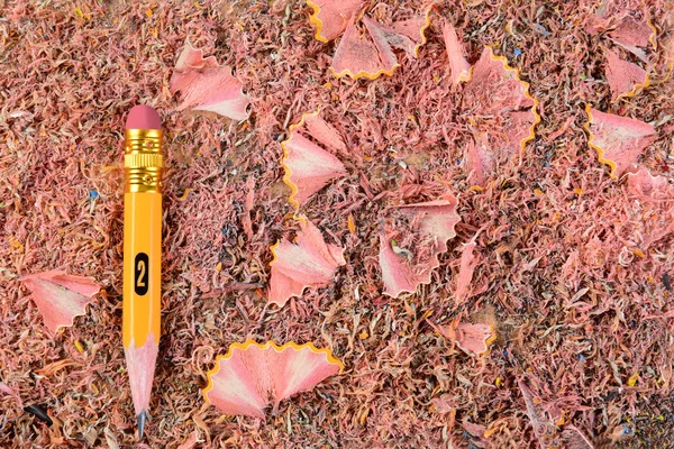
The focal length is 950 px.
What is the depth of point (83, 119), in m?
0.197
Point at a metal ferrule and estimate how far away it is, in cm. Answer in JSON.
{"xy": [143, 161], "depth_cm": 19.0}
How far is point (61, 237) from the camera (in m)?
0.195
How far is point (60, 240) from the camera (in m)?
0.195
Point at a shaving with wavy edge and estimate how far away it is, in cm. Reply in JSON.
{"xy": [497, 115], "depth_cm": 19.8}
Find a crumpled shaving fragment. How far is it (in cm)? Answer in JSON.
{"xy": [265, 375], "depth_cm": 19.2}
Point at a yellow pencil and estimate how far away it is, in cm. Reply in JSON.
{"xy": [143, 254], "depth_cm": 19.1}
